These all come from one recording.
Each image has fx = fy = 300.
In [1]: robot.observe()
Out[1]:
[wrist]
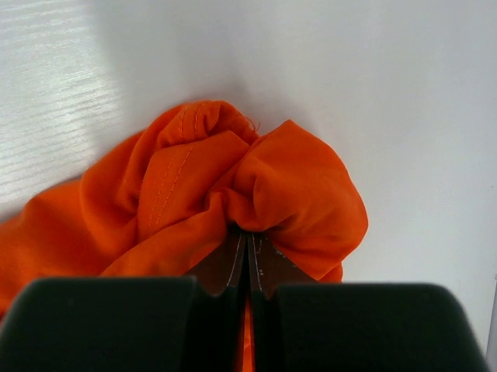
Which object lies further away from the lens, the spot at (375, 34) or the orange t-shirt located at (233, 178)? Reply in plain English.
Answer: The spot at (375, 34) is deeper.
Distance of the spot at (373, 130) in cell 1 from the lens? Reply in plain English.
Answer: Somewhere near 8.0 inches.
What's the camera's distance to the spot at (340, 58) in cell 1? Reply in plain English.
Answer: It's about 7.0 inches away.
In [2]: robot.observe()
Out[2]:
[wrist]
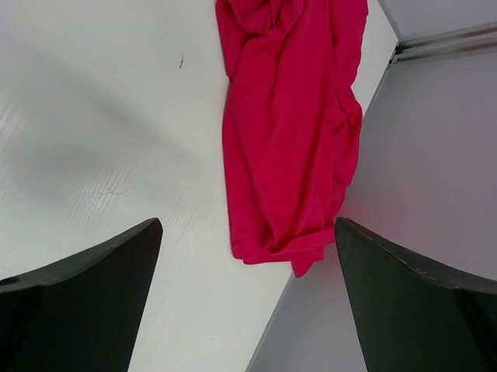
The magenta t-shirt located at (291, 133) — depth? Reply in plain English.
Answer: Estimated at 14.6 inches.
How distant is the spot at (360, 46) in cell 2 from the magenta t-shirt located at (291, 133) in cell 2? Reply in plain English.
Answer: Roughly 5.8 inches.
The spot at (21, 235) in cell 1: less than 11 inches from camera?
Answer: Yes
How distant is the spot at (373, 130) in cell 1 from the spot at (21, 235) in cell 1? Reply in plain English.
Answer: Approximately 8.1 inches.
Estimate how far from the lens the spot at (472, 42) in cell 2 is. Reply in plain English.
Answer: Roughly 18.4 inches.
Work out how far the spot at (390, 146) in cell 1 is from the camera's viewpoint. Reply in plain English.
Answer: About 8.4 inches from the camera.
